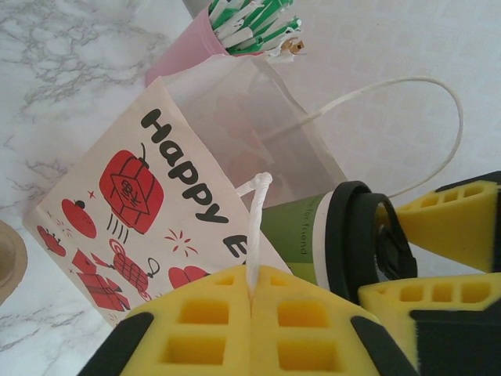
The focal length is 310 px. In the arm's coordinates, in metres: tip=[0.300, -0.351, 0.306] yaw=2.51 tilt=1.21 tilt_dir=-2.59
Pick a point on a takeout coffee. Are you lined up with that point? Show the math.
Takeout coffee: pixel (301, 235)
Going straight down, the gripper lands at: (27, 332)
Offset right in the picture ≈ 0.068 m
Offset up in the picture ≈ 0.043 m
Picture right, in the arm's axes = (cos(yaw), sin(yaw)) = (cos(2.51), sin(2.51)) = (-0.807, 0.590)
Picture up, in the arm's axes = (-sin(yaw), cos(yaw)) = (-0.590, -0.807)
Move = offset right × picture right + offset up × picture up = 0.068 × (-0.807, 0.590) + 0.043 × (-0.590, -0.807) = (-0.080, 0.005) m
Target = tip + move = (0.300, -0.351) + (-0.080, 0.005) = (0.220, -0.346) m
Distance to move = √((-0.080)² + 0.005²) = 0.080 m
Lined up (within 0.02 m)? 0.080 ≥ 0.02, so no
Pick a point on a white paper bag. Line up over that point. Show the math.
White paper bag: pixel (168, 200)
Going straight down, the gripper lands at: (27, 332)
Offset right in the picture ≈ 0.003 m
Offset up in the picture ≈ 0.057 m
Picture right, in the arm's axes = (cos(yaw), sin(yaw)) = (cos(2.51), sin(2.51)) = (-0.807, 0.590)
Picture up, in the arm's axes = (-sin(yaw), cos(yaw)) = (-0.590, -0.807)
Move = offset right × picture right + offset up × picture up = 0.003 × (-0.807, 0.590) + 0.057 × (-0.590, -0.807) = (-0.036, -0.044) m
Target = tip + move = (0.300, -0.351) + (-0.036, -0.044) = (0.264, -0.395) m
Distance to move = √((-0.036)² + (-0.044)²) = 0.057 m
Lined up before the move (within 0.02 m)? 0.057 ≥ 0.02, so no
